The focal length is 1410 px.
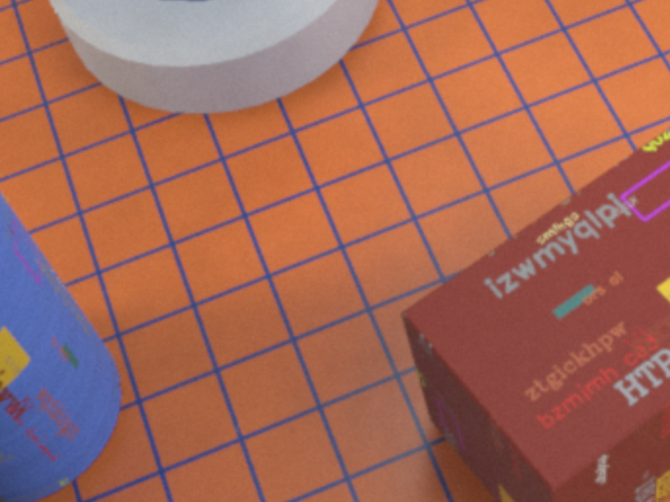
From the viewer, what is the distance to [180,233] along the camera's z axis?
49.1 centimetres

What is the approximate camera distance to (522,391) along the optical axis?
359 millimetres

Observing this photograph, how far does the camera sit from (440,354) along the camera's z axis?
36.9cm

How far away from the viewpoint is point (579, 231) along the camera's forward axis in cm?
38.1

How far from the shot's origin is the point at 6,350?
38.4cm

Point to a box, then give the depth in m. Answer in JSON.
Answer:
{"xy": [637, 333], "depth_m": 0.362}

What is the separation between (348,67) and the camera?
516 millimetres

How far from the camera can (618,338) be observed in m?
0.362

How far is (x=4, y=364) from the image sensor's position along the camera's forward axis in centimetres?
38.6
